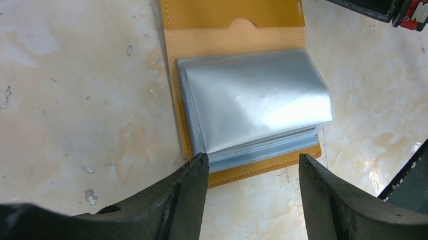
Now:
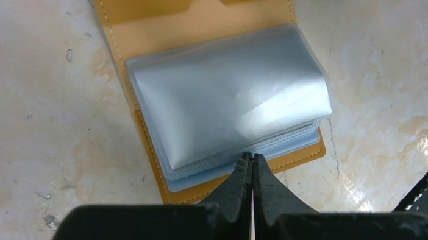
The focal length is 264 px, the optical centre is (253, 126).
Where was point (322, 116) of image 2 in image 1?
[325, 122]
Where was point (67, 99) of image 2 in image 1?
[121, 86]
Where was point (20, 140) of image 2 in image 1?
[76, 117]
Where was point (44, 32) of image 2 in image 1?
[112, 29]
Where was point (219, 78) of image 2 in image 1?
[252, 82]
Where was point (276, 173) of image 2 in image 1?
[281, 168]
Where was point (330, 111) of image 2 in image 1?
[331, 119]
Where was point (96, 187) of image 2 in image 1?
[133, 167]
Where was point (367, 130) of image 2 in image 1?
[350, 139]
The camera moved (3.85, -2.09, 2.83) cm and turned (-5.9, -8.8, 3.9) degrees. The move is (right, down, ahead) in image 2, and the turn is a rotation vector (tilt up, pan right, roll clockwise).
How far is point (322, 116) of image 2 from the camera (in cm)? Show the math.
Match in image 1: (325, 122)
Lens distortion: small
With the camera's turn undone = (325, 122) rotated by (5.9, 8.8, -3.9) degrees = (370, 87)
Shift in x = 370 − 322 = 48 px
Pixels from centre = 370 − 253 = 117 px
Depth = (focal length × move right − pixels from centre × move ahead) ÷ shift = (264 × 3.85 − 117 × 2.83) ÷ 48 = (1016.4 − 331.11) ÷ 48 = 685.29 ÷ 48 = 14.3 cm
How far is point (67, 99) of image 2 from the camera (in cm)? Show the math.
Match in image 1: (121, 86)
Lens distortion: small
With the camera's turn undone = (121, 86) rotated by (5.9, 8.8, -3.9) degrees = (163, 68)
Shift in x = 163 − 67 = 96 px
Pixels from centre = 163 − 253 = -90 px
Depth = (focal length × move right − pixels from centre × move ahead) ÷ shift = (264 × 3.85 − (-90) × 2.83) ÷ 96 = (1016.4 − (-254.7)) ÷ 96 = 1271.1 ÷ 96 = 13.2 cm
